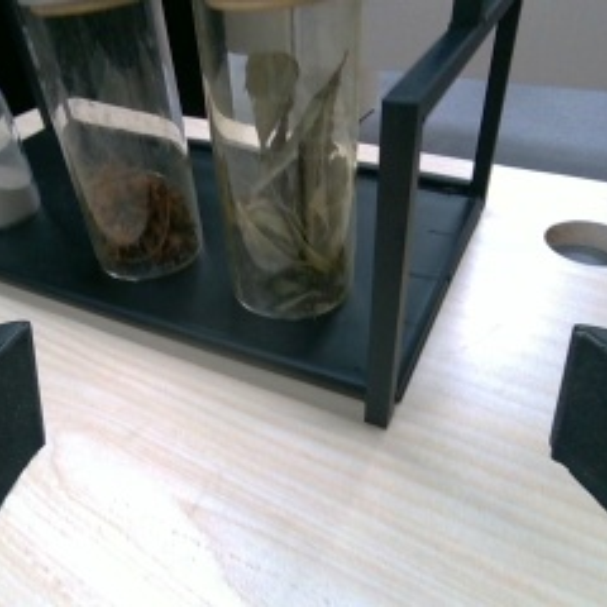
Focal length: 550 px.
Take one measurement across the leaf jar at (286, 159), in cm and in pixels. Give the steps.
True span ≈ 6.0 cm
Edge pixels: (216, 159), (355, 159)
Apparent span = 355 - 216 = 139 px
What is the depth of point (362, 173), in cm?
38.9
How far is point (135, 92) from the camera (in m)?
0.256
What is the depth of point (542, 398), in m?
0.238
